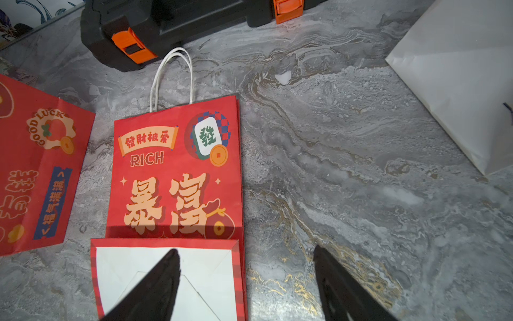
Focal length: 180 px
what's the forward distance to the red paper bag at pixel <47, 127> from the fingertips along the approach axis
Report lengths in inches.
7.5in.
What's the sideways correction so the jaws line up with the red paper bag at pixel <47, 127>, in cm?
30.2cm left.
